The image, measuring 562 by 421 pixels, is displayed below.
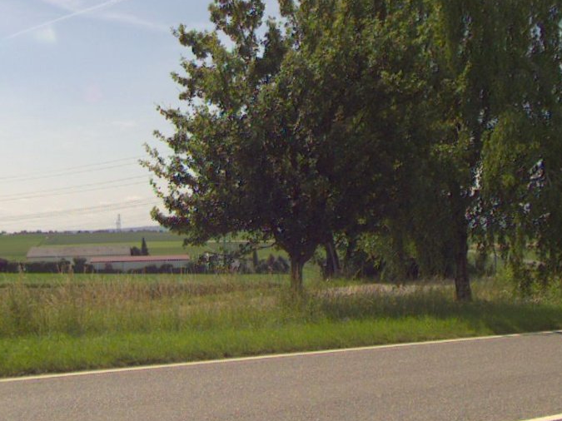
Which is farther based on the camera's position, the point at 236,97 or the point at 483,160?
the point at 483,160

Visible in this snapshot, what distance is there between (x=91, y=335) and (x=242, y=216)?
407 inches

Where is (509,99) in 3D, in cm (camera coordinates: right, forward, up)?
(602, 2358, 287)

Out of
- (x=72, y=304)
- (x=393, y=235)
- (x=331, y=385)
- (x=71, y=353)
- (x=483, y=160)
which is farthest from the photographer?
(x=393, y=235)

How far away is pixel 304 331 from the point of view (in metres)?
11.4

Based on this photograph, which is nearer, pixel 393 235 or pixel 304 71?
pixel 304 71

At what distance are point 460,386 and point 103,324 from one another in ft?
17.1

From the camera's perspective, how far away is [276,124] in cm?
1720

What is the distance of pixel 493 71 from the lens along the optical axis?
24.2 meters

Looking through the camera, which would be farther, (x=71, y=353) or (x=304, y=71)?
(x=304, y=71)

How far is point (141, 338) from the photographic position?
32.8 ft

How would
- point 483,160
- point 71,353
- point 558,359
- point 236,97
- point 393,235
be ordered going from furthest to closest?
point 393,235
point 483,160
point 236,97
point 558,359
point 71,353

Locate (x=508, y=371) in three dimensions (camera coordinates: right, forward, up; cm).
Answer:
(241, 944, -169)

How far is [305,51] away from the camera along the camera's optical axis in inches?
679

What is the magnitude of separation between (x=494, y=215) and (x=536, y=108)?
3.47 metres

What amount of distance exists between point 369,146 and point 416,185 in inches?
120

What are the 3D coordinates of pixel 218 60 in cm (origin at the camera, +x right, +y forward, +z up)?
(-128, 1633, 286)

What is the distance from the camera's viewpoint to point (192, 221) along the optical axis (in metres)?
16.8

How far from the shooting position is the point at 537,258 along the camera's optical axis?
22326mm

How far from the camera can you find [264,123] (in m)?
16.7

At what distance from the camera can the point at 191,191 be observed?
16.4 m

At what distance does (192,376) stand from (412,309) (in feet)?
22.7

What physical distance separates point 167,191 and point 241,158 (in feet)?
7.05
